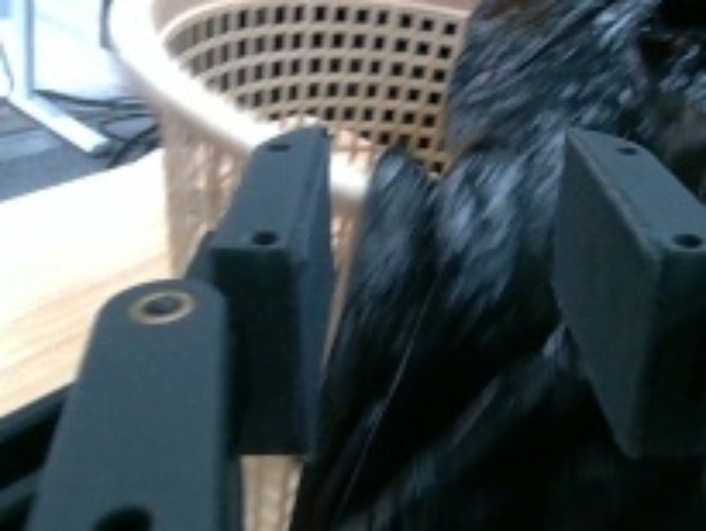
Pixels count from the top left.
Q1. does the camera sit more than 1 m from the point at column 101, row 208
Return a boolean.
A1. false

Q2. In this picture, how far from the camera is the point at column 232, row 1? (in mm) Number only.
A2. 301

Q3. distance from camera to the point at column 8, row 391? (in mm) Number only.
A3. 433

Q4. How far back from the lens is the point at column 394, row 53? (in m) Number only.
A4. 0.367

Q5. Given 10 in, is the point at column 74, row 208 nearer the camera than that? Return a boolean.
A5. false

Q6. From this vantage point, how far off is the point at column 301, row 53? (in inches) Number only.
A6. 13.5

